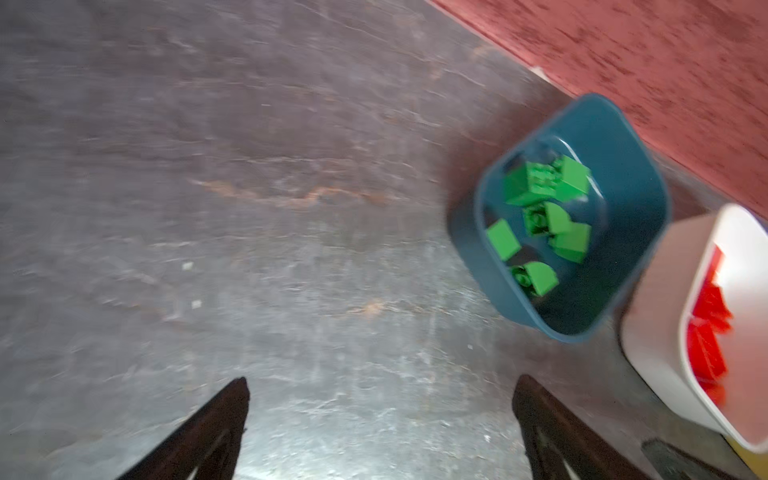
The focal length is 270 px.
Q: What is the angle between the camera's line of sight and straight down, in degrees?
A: 20
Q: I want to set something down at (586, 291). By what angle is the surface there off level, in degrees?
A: 84
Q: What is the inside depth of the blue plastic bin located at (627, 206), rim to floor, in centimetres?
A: 6.3
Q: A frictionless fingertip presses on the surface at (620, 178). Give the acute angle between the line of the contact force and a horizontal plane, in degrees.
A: 6
